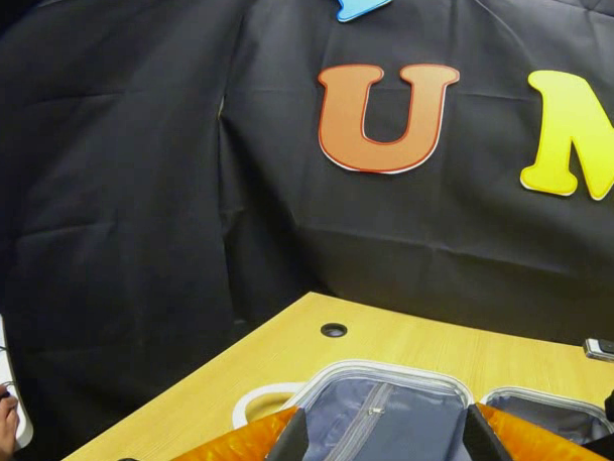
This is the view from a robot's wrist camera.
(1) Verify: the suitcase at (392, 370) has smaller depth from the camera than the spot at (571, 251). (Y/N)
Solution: Y.
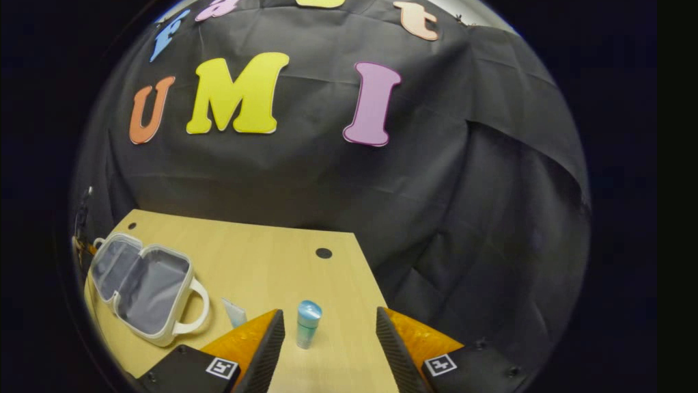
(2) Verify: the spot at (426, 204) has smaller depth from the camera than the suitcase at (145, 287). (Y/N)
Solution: N.
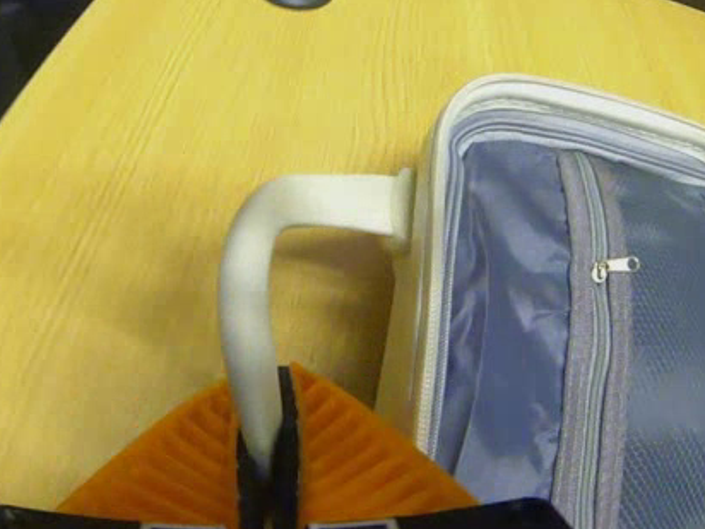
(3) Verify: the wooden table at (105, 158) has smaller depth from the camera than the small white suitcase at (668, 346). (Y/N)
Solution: N.
